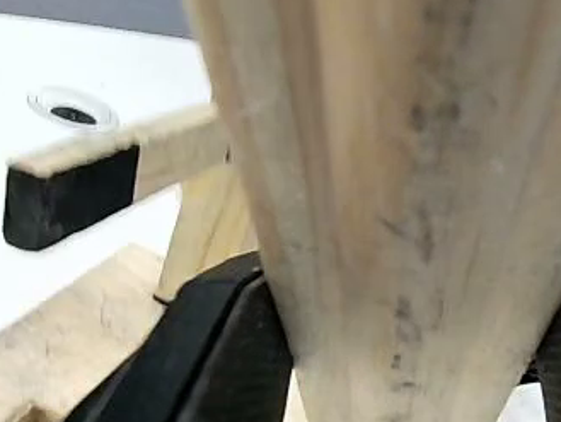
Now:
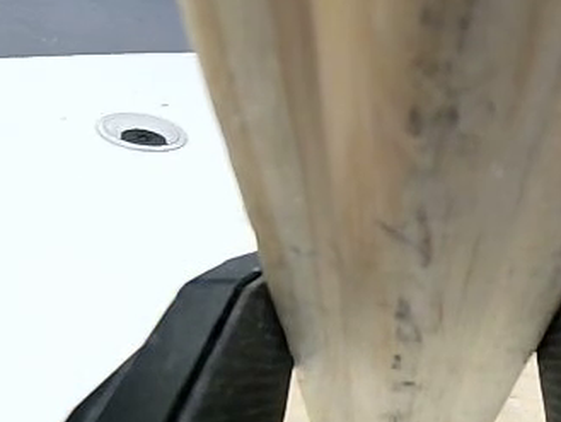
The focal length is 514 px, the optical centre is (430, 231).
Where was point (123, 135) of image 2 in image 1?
[53, 111]
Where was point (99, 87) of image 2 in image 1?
[39, 57]
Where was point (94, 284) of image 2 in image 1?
out of view
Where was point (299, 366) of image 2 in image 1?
on the gripper
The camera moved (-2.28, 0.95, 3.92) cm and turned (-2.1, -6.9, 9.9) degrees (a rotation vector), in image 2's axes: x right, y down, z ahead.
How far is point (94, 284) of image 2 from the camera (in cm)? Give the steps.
In image 1: out of view, so can't triangulate
Depth by eye ≈ 25.3 cm
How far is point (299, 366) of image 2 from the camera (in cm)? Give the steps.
In image 1: it moves with the camera, so can't triangulate
Depth by eye ≈ 9.1 cm
